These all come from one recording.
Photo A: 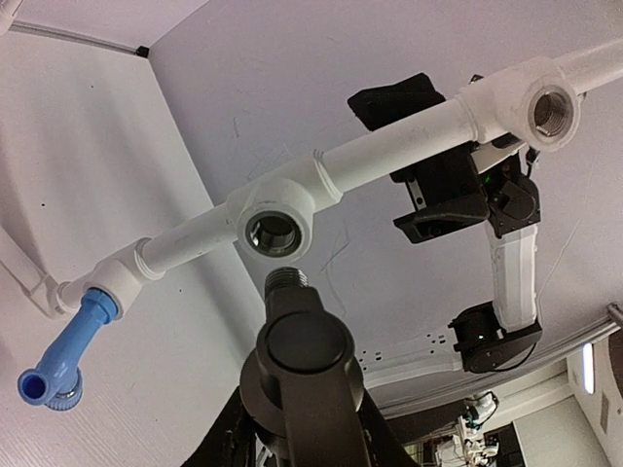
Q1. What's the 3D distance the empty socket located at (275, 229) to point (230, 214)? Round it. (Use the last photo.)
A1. A straight line from the empty socket located at (275, 229) to point (230, 214) would be 3 centimetres long.

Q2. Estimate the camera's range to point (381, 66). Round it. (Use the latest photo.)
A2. Point (381, 66) appears at a camera distance of 56 centimetres.

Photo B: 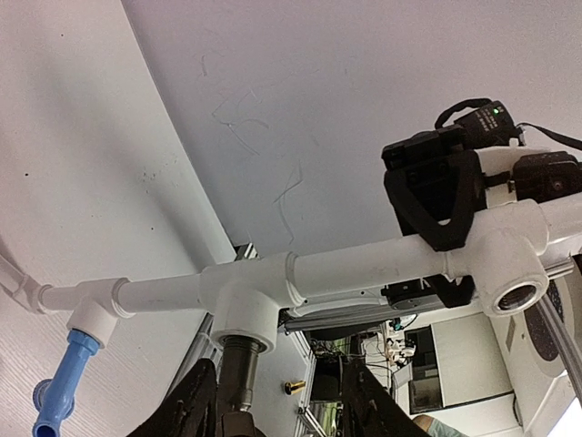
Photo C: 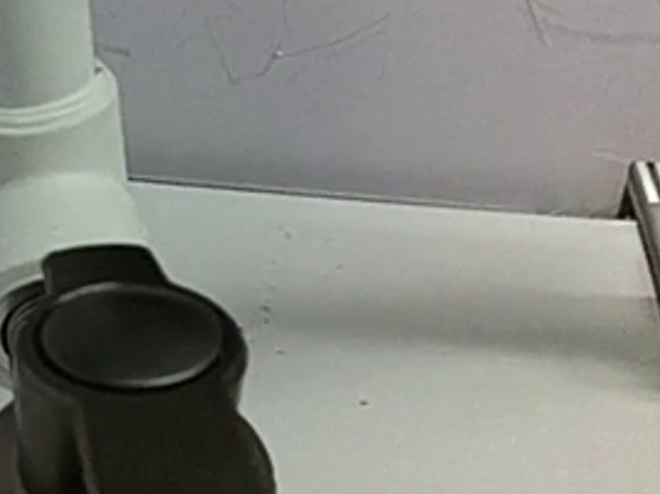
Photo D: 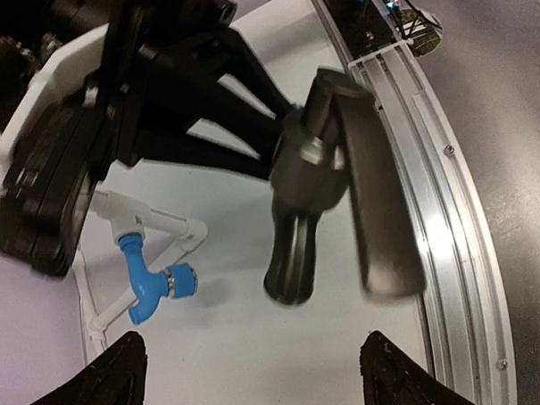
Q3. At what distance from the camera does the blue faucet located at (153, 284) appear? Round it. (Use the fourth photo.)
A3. The scene depth at the blue faucet located at (153, 284) is 28 centimetres.

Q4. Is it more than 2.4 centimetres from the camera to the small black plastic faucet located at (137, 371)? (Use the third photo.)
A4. yes

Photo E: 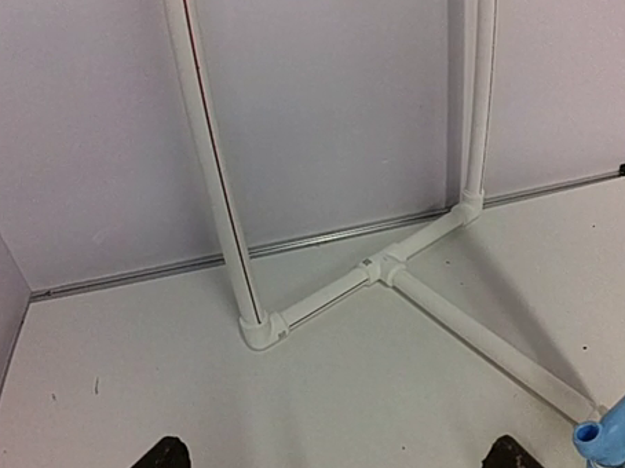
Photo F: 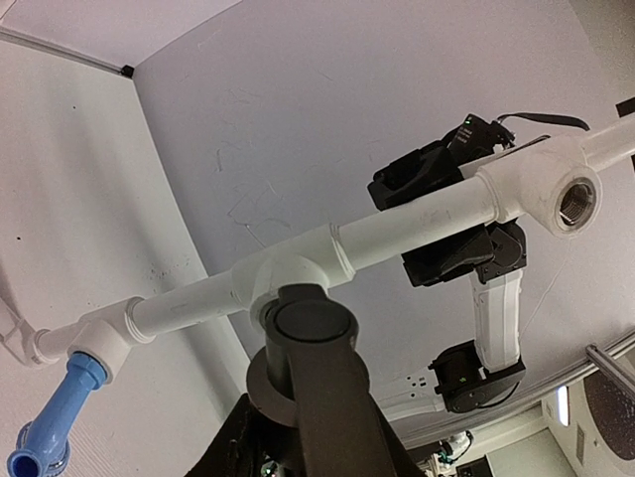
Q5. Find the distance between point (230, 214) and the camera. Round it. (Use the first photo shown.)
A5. The distance between the lens and point (230, 214) is 19 centimetres.

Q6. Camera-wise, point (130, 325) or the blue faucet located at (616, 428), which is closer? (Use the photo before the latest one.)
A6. Of point (130, 325) and the blue faucet located at (616, 428), the shallower in depth is the blue faucet located at (616, 428).

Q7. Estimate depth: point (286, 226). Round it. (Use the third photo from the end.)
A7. Point (286, 226) sits 11 centimetres from the camera.

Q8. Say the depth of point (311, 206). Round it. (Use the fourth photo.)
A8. From where the picture was taken, point (311, 206) is about 10 centimetres away.

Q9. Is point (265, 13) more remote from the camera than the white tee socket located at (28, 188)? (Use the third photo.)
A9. yes

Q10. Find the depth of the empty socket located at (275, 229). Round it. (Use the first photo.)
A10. The image puts the empty socket located at (275, 229) at a depth of 17 centimetres.

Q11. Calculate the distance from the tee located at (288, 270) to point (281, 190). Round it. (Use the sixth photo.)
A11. A straight line from the tee located at (288, 270) to point (281, 190) would be 49 centimetres long.

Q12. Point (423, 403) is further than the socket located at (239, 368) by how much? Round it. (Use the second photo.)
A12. Compared with the socket located at (239, 368), point (423, 403) is farther from the lens by 399 centimetres.

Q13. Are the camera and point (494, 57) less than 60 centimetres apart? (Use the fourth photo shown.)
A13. yes

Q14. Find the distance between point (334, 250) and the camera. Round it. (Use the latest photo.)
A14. The distance between the lens and point (334, 250) is 17 centimetres.

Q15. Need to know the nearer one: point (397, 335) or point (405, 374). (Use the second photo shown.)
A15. Between point (397, 335) and point (405, 374), the lens is nearest to point (405, 374).

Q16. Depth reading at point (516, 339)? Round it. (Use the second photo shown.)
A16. The image puts point (516, 339) at a depth of 351 centimetres.

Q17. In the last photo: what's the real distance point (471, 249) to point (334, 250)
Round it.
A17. Measured in 3D, the distance from point (471, 249) to point (334, 250) is 12 centimetres.

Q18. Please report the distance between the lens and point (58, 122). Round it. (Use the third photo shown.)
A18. Point (58, 122) appears at a camera distance of 15 centimetres.

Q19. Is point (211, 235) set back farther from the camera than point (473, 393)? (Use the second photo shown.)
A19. no

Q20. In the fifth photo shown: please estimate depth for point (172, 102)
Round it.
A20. The camera's distance to point (172, 102) comes out to 59 centimetres.

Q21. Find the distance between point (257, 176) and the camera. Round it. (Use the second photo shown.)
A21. The range from the camera to point (257, 176) is 69 centimetres.

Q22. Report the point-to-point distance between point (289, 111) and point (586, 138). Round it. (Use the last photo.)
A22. The direct distance between point (289, 111) and point (586, 138) works out to 53 centimetres.

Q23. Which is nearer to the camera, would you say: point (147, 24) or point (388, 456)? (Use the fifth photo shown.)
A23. Between point (147, 24) and point (388, 456), the lens is nearest to point (388, 456).

